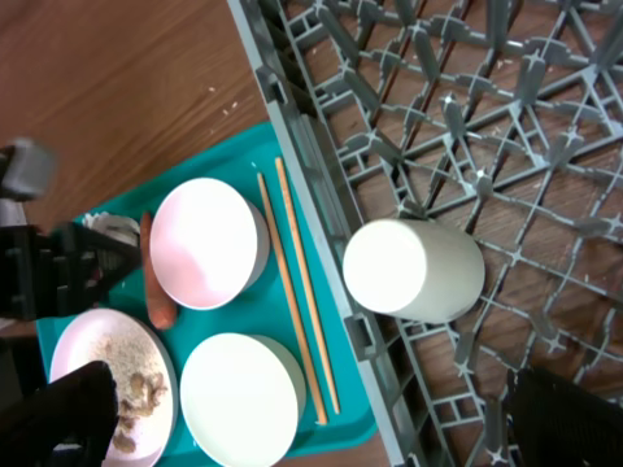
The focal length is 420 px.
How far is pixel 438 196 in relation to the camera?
342 mm

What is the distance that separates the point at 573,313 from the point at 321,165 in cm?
21.4

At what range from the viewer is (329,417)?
37.8cm

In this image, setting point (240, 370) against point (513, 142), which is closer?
point (513, 142)

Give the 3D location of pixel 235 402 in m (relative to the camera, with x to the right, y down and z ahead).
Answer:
(-0.069, 0.155, 0.385)

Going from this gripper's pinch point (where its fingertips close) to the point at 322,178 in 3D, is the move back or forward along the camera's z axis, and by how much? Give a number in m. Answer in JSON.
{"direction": "forward", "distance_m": 0.220}

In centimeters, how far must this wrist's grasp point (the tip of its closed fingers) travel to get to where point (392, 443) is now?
19.7

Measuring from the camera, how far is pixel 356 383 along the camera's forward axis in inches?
14.51

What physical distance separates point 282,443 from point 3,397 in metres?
0.445

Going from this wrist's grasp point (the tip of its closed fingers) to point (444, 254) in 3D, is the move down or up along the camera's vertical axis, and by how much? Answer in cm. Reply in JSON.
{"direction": "up", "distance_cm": 2.1}

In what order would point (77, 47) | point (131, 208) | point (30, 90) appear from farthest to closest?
point (30, 90) > point (77, 47) > point (131, 208)

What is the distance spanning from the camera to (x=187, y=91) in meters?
0.460

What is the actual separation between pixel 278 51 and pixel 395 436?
0.298 metres

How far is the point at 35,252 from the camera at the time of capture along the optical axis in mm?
287

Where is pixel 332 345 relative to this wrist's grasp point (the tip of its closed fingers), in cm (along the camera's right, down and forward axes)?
(1.9, 6.6, 28.3)

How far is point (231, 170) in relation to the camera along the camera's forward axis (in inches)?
16.89

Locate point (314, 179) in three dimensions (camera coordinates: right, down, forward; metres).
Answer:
(0.002, -0.039, 0.302)

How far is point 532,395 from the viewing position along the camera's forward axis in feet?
0.280

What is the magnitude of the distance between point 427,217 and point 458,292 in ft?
0.294

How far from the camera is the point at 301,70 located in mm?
385

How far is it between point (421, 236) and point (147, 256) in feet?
1.014

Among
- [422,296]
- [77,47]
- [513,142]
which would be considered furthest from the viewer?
[77,47]

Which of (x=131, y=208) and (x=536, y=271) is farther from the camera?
(x=131, y=208)

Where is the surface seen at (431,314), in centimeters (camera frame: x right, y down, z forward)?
(7.7, 5.2, 26.9)

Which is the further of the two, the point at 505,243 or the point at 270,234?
the point at 270,234

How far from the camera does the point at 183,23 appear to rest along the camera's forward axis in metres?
0.465

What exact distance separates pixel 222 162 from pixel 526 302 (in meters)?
0.305
